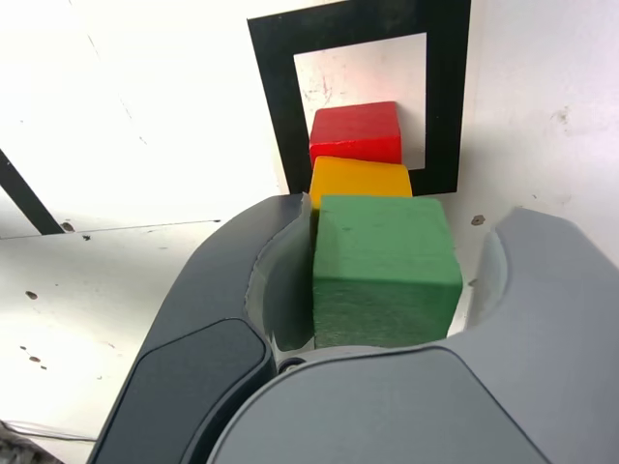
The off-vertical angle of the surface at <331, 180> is 3°.
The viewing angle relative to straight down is 40°.
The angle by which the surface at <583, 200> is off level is 0°.
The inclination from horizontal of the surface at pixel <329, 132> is 87°.
